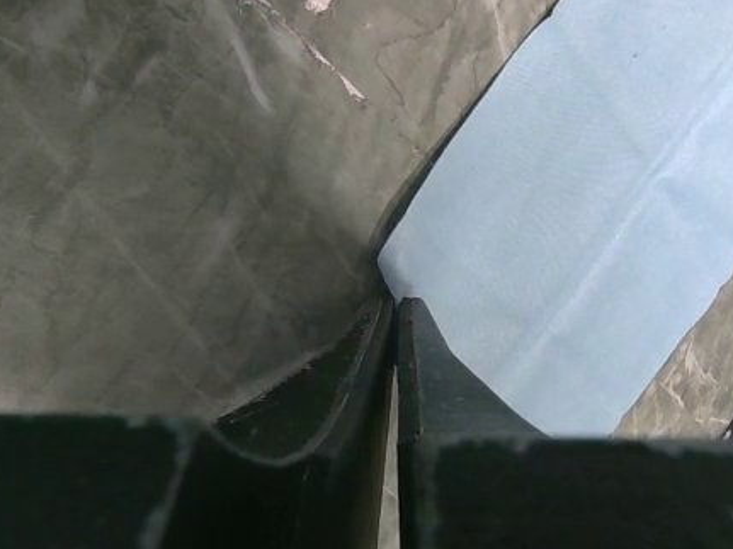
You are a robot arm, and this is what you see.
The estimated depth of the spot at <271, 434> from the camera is 0.077 meters.
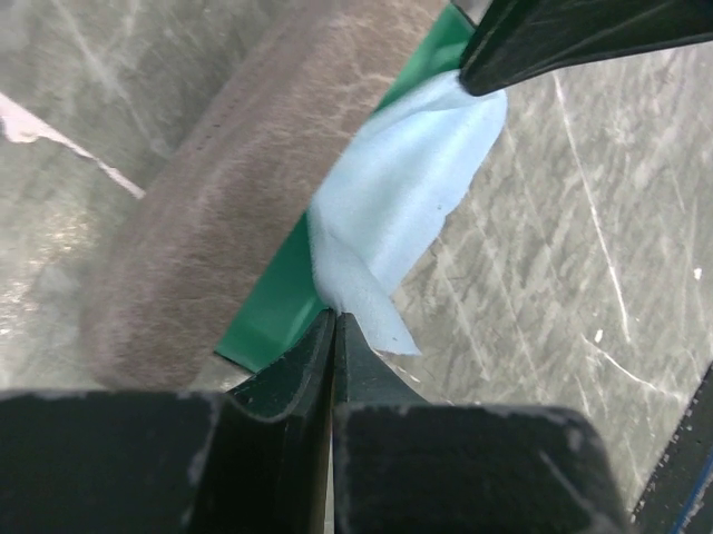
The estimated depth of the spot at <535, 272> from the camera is 0.232 meters.
